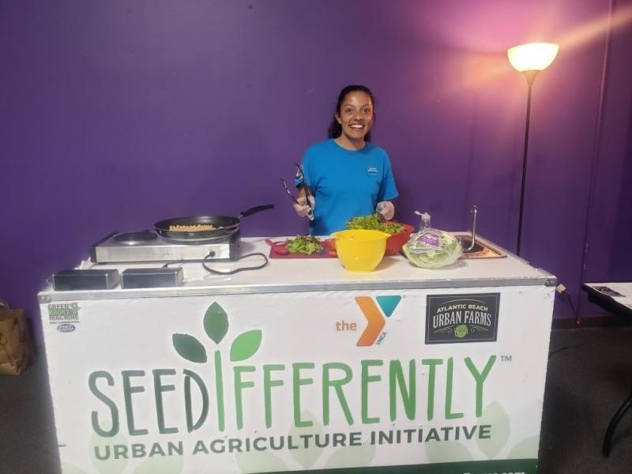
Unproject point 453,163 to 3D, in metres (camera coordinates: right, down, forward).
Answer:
(0.90, -0.48, 3.11)

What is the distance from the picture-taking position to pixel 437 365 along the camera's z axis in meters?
1.47

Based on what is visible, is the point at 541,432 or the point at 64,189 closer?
the point at 541,432

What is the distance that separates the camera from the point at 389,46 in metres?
2.91

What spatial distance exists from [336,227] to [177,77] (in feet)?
4.41

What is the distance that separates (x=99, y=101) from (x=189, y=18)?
2.37ft

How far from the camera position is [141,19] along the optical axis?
273cm

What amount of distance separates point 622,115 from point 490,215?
1069mm

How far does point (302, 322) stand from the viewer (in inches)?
55.6

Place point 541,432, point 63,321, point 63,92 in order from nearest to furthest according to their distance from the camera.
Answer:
point 63,321
point 541,432
point 63,92

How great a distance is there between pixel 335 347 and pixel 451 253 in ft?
1.54

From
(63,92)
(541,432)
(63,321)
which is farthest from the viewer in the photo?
(63,92)

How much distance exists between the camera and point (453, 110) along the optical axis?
304cm

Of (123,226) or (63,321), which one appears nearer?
(63,321)

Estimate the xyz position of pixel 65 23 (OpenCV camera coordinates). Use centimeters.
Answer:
(-142, -121, 268)

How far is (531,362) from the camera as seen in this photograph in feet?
4.90

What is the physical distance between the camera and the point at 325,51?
288cm

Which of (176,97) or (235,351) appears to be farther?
(176,97)

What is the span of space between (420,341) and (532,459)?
589 millimetres

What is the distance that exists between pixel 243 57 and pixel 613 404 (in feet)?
9.07

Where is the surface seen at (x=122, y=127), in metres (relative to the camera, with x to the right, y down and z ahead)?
(-1.16, -0.66, 2.84)

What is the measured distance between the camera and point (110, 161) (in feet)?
9.42

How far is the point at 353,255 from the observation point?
57.8 inches
